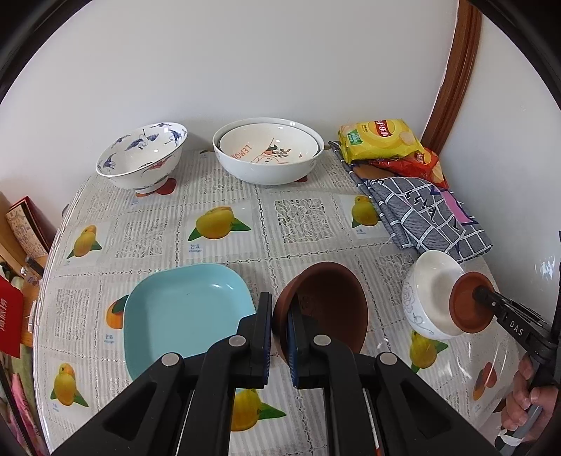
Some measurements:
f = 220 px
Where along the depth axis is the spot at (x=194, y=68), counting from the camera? About 0.290 m.
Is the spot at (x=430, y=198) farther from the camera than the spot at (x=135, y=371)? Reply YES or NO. YES
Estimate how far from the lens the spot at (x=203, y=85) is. Estimated at 0.325 m.
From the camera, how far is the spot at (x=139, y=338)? Maybe 0.180 m.
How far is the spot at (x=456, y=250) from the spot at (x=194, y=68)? About 0.604 m, straight-line.
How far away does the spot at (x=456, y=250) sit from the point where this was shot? About 0.297 m from the camera.
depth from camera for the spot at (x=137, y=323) 0.187 m.
